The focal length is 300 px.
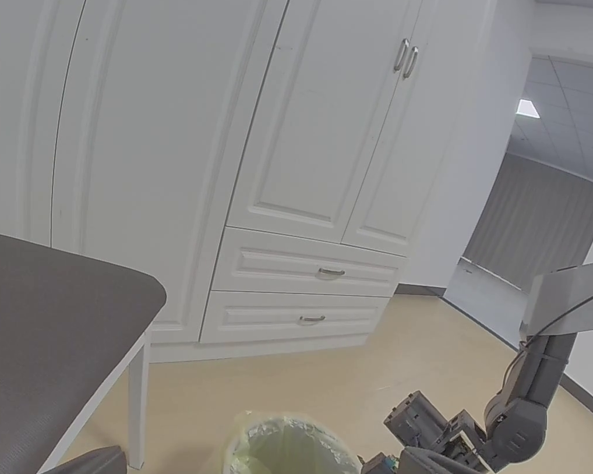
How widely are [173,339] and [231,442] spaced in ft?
1.576

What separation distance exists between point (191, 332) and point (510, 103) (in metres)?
2.968

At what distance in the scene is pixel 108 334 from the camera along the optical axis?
0.251 metres

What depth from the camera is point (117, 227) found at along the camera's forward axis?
60.9 cm

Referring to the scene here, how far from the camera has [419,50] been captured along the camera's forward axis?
0.873 m

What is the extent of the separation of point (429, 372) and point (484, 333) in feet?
4.278

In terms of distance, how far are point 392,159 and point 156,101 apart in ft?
2.332

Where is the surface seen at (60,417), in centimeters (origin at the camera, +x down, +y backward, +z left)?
(12.2, -15.1, 16.9)

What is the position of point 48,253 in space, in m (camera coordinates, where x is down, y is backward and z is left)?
(0.007, -0.353, 0.353)

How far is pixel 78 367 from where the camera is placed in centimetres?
19.4

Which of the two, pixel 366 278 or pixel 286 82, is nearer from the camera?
pixel 286 82

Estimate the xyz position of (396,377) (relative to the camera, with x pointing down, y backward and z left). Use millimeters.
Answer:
(565, -1150, -433)

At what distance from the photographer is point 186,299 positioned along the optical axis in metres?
0.762

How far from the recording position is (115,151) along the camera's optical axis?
0.560 m

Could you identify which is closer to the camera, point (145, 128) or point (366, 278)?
point (145, 128)

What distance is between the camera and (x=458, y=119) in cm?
108.0

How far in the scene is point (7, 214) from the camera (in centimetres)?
46.4

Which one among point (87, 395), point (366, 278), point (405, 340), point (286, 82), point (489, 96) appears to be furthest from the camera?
point (489, 96)

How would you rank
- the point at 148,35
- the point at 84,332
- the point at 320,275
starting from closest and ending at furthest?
the point at 84,332, the point at 148,35, the point at 320,275

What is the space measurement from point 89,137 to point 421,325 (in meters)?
1.951

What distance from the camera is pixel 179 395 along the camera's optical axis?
69.6 centimetres

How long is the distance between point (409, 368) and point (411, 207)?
0.713 m
